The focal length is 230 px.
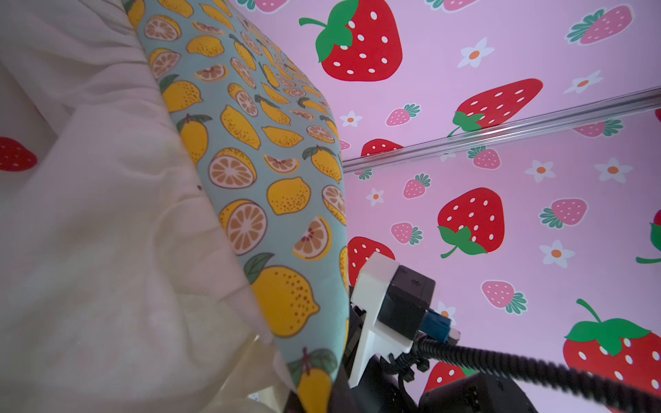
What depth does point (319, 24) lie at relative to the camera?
16.42 inches

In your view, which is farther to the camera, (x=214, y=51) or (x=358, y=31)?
(x=358, y=31)

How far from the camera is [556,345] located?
521mm

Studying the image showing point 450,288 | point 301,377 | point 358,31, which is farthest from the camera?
point 450,288

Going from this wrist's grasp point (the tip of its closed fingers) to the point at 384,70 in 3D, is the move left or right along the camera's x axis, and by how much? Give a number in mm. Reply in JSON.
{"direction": "right", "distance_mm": 130}

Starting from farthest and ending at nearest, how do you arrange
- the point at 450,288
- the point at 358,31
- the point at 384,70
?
the point at 450,288, the point at 384,70, the point at 358,31

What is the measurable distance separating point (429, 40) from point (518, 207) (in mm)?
467

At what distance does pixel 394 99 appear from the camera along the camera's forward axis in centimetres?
57.3

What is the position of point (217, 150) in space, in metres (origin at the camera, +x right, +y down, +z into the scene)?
(-0.051, -0.027, 0.109)

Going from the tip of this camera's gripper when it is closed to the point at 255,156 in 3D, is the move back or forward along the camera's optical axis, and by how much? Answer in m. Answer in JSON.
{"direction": "forward", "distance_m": 0.021}

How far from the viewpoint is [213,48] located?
0.144 metres

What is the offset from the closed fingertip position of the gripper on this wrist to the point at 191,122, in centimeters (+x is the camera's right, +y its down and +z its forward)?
(-6.4, -9.1, 1.6)

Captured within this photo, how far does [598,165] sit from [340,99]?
652 millimetres

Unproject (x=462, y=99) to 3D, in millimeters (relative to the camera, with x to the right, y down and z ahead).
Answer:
(337, -259, 563)

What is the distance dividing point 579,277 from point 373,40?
2.214 feet

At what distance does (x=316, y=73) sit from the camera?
0.513m

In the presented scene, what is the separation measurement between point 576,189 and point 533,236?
14.6 centimetres

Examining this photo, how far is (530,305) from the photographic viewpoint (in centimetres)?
55.6

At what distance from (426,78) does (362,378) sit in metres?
0.558

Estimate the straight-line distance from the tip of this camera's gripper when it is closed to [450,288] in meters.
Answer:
0.657

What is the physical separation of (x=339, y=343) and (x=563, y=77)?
0.738 metres

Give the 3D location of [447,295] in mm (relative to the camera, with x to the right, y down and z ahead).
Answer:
(337, 214, 633)

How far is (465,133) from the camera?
2.230 ft

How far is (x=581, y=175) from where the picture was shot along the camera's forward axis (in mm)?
573

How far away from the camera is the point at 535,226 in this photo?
58.8 centimetres

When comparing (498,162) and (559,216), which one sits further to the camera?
(498,162)
